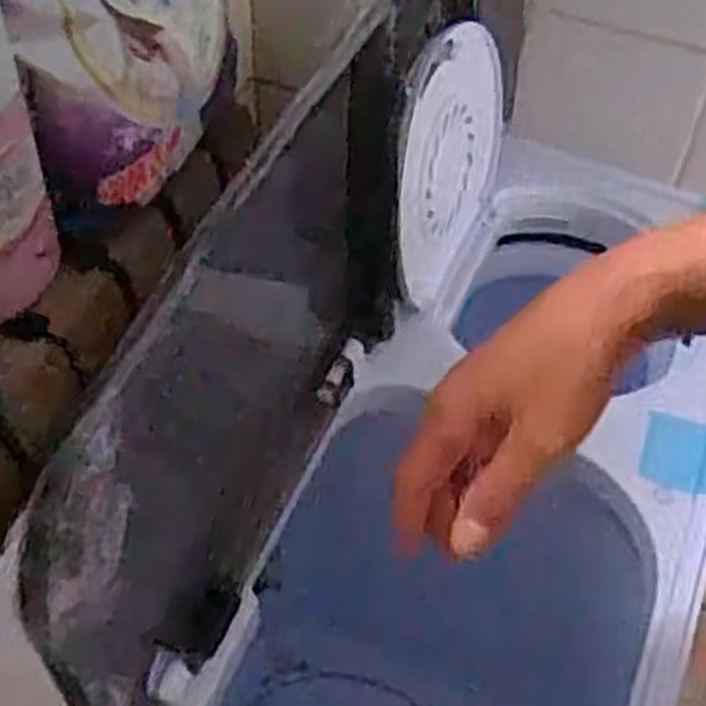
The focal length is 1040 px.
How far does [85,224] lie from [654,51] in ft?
1.605

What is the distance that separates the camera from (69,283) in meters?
0.611

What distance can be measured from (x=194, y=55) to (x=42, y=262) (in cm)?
15.8

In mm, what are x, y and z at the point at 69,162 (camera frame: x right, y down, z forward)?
(-162, -109, 585)

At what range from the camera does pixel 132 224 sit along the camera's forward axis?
634 millimetres

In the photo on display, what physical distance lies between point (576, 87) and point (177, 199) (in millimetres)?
383

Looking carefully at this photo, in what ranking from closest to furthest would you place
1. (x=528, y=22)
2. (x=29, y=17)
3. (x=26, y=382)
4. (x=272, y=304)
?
1. (x=29, y=17)
2. (x=26, y=382)
3. (x=272, y=304)
4. (x=528, y=22)

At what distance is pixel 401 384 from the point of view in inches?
28.08

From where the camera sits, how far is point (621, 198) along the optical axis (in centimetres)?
81.4

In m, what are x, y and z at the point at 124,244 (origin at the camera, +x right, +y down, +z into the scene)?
(-0.141, -0.067, 0.634)

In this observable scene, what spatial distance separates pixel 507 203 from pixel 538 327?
1.355ft

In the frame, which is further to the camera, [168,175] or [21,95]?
[168,175]

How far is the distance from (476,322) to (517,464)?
0.511 meters

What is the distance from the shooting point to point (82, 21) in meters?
0.557

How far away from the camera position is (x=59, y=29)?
0.541 m

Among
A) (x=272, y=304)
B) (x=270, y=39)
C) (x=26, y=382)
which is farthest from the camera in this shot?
(x=270, y=39)

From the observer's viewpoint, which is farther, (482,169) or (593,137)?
(593,137)

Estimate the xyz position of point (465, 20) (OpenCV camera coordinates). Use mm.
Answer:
(76, -223, 689)

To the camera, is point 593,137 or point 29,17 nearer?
point 29,17

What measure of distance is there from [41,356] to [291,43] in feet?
1.425

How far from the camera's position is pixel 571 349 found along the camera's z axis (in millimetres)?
408

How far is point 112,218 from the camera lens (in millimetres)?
623

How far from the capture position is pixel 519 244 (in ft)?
2.782
